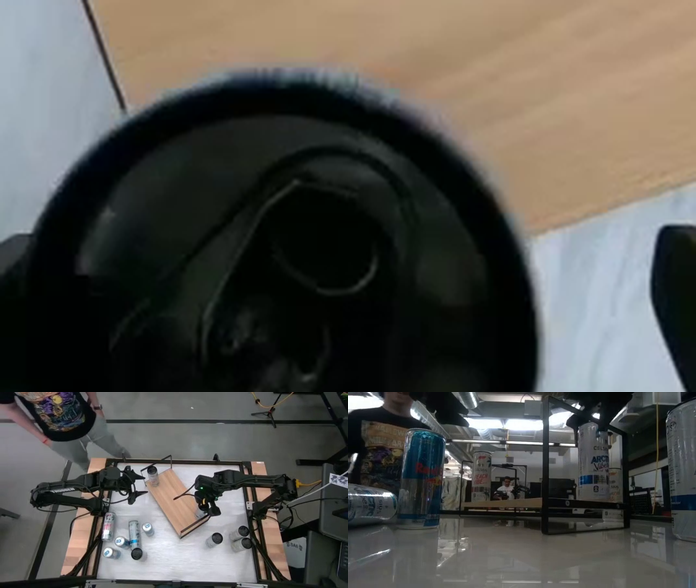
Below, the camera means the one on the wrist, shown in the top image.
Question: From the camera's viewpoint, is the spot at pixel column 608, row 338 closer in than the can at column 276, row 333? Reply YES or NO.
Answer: NO

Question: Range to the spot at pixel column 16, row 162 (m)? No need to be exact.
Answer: 0.28 m

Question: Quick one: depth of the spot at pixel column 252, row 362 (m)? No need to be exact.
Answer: 0.09 m

